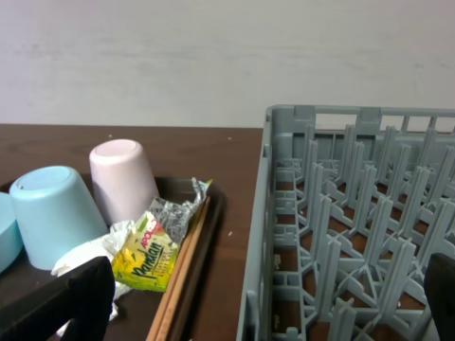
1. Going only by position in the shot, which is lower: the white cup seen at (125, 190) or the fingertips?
the fingertips
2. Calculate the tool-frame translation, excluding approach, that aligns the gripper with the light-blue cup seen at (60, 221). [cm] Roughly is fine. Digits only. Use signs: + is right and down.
(-19, 9)
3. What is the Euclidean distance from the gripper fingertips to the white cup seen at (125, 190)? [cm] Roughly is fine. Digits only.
29
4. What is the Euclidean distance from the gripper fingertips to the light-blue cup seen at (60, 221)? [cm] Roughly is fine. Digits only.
27
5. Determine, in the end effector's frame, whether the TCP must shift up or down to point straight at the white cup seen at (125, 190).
down
